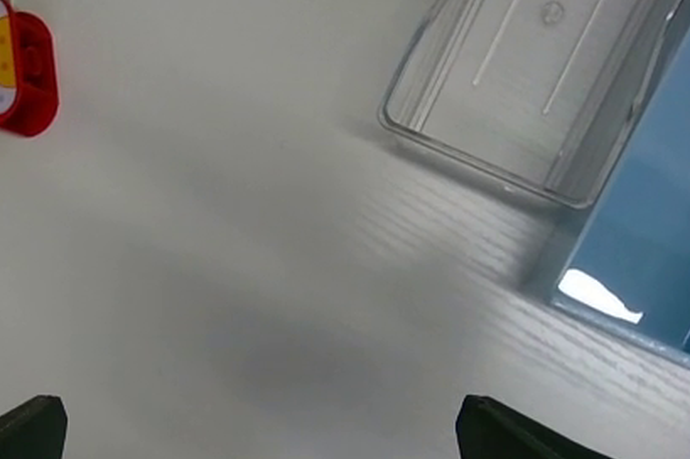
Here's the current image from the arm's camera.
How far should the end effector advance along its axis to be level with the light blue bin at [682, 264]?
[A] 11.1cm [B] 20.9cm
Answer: [A] 11.1cm
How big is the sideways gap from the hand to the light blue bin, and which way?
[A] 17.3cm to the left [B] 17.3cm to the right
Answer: [B] 17.3cm to the right
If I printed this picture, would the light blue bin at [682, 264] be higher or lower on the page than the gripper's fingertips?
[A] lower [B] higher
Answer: [B] higher
